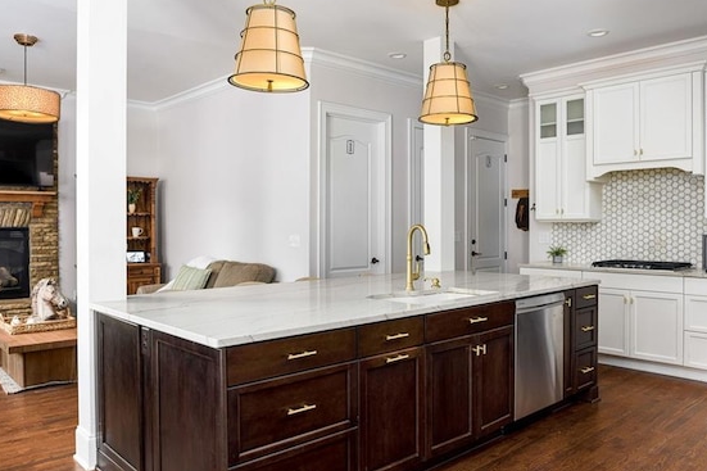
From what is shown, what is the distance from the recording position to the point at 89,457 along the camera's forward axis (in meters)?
2.94

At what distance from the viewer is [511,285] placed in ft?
11.9

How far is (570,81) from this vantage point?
214 inches

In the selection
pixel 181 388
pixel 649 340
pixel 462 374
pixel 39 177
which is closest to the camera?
pixel 181 388

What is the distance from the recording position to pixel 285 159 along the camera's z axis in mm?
5357

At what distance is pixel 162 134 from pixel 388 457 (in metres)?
5.92

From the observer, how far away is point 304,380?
2.24m

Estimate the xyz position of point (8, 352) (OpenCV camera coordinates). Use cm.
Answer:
(-244, 83, 417)

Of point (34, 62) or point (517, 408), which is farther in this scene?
point (34, 62)

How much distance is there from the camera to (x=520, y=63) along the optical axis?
17.4 ft

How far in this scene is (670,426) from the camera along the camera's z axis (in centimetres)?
347

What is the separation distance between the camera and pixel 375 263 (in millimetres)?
5627

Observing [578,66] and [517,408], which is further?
[578,66]

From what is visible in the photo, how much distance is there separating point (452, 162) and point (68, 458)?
11.0 ft

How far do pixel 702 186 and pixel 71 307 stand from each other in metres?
6.28

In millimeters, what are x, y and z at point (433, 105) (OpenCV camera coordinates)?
(487, -791, 3496)

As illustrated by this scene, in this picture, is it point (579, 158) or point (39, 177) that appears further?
point (39, 177)

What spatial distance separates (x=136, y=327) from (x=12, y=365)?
9.16ft

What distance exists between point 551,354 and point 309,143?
273 cm

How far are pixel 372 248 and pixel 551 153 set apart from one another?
1.99 meters

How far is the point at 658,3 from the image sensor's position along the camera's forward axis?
3850mm

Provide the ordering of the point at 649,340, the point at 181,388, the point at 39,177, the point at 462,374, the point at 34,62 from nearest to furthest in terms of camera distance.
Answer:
1. the point at 181,388
2. the point at 462,374
3. the point at 649,340
4. the point at 34,62
5. the point at 39,177

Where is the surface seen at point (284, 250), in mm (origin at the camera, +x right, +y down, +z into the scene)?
(-646, 144, 5408)
